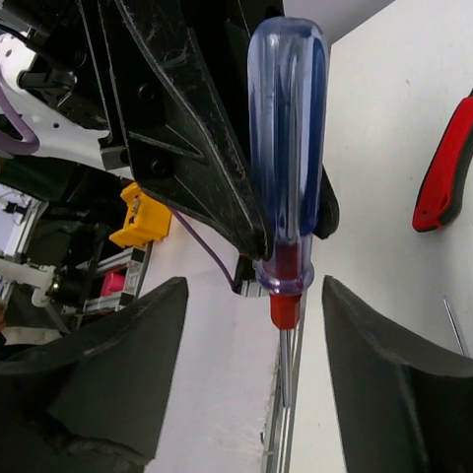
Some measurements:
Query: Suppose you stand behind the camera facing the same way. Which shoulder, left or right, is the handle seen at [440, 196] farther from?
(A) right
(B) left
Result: (B)
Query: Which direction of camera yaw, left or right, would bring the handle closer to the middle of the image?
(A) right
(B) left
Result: (A)
